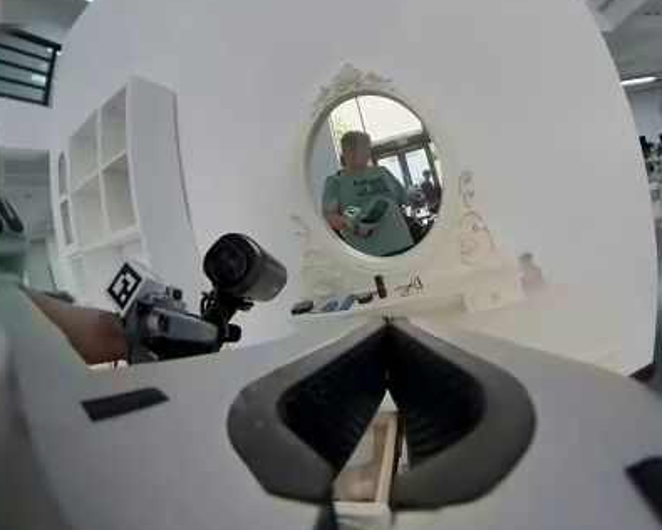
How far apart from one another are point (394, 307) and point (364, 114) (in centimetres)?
66.4

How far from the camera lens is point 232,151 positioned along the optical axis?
96.0cm

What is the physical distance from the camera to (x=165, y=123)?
0.99m

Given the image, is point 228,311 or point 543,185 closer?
point 228,311

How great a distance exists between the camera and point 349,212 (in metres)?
0.87

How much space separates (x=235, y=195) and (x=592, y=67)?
4.883ft

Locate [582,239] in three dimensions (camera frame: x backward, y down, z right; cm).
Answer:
(-59.3, -3.3, 82.2)

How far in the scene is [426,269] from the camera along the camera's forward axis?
0.80 m

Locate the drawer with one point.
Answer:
(377, 445)

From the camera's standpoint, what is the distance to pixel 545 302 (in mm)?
683

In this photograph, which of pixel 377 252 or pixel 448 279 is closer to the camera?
pixel 448 279

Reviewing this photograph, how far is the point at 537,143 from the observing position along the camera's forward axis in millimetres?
566

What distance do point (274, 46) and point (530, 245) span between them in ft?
3.97

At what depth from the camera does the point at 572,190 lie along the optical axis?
565 mm

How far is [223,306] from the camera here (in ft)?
1.09

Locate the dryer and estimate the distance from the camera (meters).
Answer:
(243, 265), 0.289 meters

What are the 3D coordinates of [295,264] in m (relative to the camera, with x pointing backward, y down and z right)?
(-0.973, -0.002, -0.131)

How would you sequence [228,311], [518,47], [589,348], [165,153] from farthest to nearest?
[165,153]
[589,348]
[518,47]
[228,311]

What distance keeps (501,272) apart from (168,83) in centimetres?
168.4
